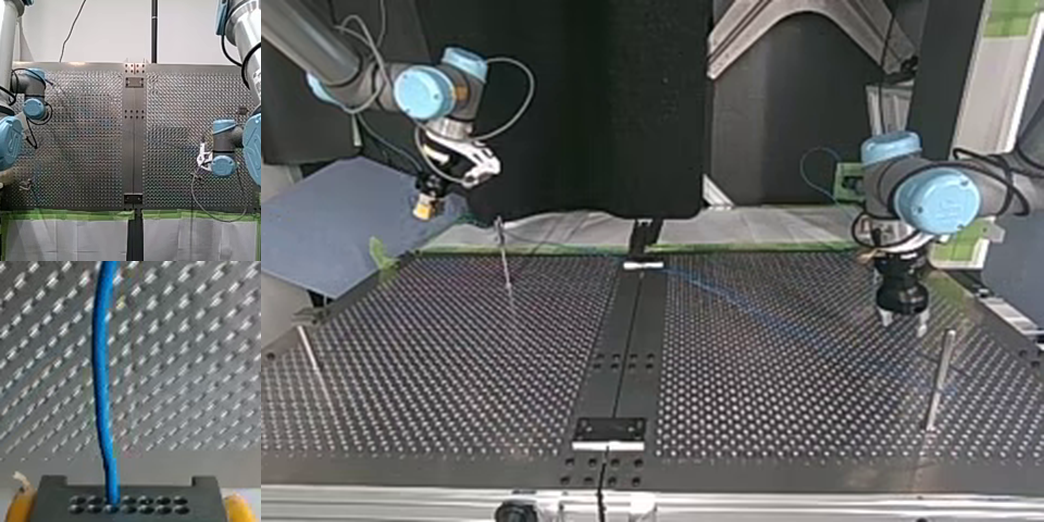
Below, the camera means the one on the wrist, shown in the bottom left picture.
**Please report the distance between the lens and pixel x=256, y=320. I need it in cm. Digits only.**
37.1

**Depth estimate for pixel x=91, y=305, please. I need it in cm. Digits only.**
36.7

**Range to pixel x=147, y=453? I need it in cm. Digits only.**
47.7

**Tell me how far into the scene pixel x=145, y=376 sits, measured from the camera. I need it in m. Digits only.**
0.415

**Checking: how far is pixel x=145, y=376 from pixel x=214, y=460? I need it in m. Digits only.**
0.115

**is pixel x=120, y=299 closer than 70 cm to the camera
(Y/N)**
Y

